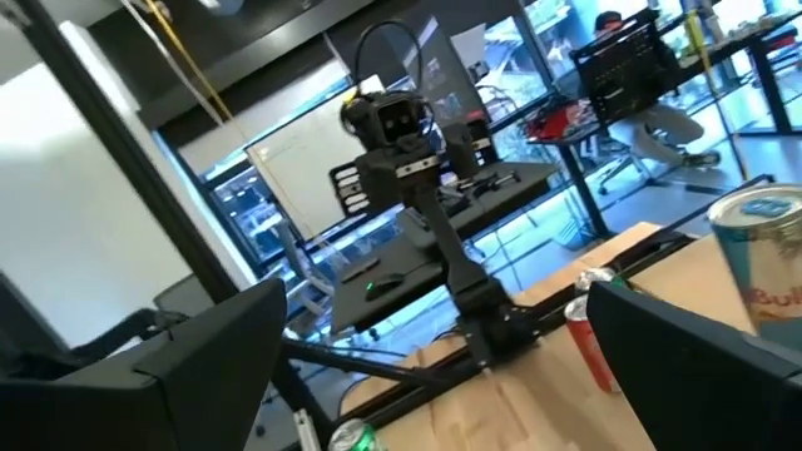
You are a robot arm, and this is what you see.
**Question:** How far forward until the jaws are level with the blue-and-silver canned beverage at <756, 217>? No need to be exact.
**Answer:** 0.14m

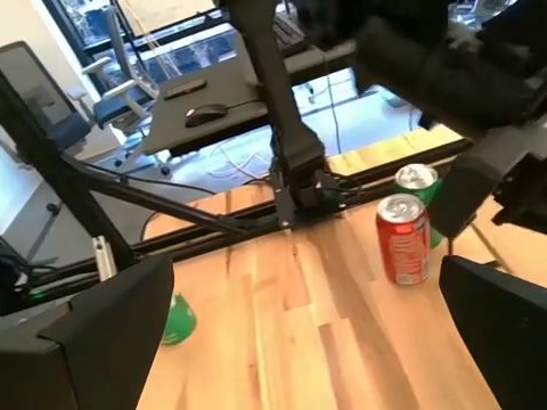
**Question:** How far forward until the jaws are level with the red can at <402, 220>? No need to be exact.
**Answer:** 0.32m

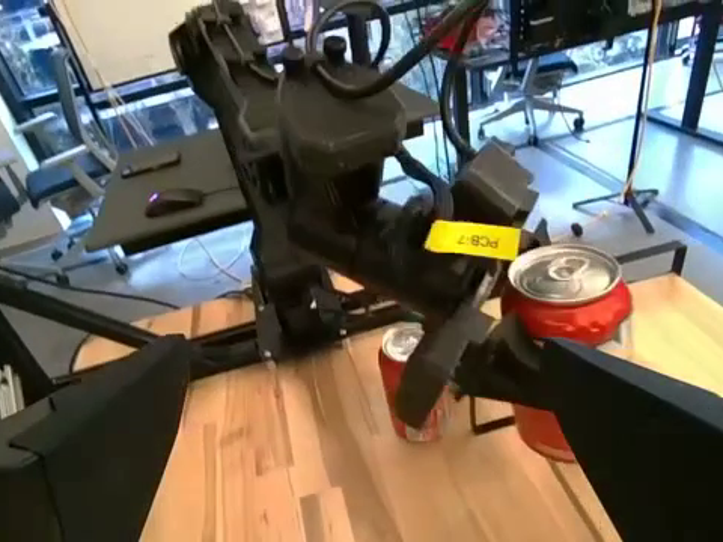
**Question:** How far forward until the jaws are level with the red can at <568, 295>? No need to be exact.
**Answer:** 0.14m

